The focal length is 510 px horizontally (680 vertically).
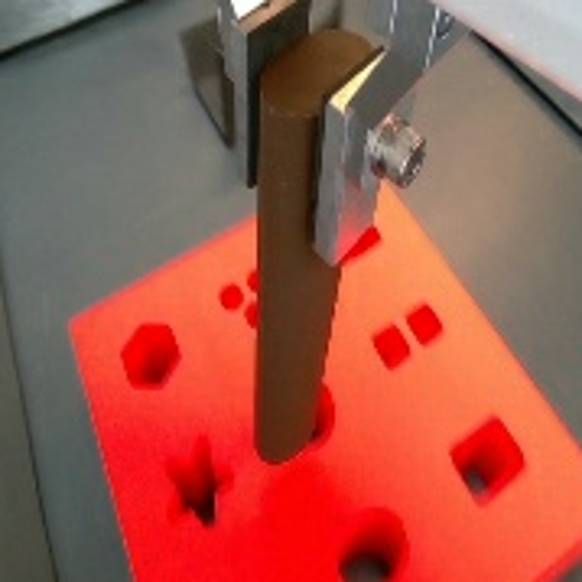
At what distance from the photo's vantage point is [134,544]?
25.4 cm

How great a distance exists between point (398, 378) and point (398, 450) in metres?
0.034

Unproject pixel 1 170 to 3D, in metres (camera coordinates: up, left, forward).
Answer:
(0.084, 0.268, 0.458)

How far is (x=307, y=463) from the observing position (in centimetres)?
27.4

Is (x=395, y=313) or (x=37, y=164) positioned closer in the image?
(x=395, y=313)

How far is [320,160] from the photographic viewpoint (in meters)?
0.129

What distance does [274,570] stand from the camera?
0.817ft

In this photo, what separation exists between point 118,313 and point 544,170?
1.197 feet

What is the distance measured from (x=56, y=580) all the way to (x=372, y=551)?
0.606ft

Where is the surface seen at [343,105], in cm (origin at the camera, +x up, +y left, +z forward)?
(3.0, -1.1, 11.0)

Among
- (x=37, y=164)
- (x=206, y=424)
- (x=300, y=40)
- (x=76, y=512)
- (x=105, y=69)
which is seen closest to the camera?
(x=300, y=40)

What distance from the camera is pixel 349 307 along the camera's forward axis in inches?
12.64

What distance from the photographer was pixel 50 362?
0.362m

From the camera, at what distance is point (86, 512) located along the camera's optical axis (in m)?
0.311

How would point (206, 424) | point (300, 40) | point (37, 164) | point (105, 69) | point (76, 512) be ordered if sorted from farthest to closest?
point (105, 69)
point (37, 164)
point (76, 512)
point (206, 424)
point (300, 40)

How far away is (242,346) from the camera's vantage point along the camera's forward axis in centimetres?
30.8

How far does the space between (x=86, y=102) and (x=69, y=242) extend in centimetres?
14.3

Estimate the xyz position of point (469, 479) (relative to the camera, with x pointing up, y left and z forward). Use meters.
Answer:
(-0.086, -0.108, 0.312)

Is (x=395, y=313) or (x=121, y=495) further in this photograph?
(x=395, y=313)

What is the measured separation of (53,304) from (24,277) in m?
0.036

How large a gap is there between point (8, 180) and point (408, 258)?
35.8 centimetres

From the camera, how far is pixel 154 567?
24.9cm

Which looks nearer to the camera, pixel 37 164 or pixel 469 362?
pixel 469 362
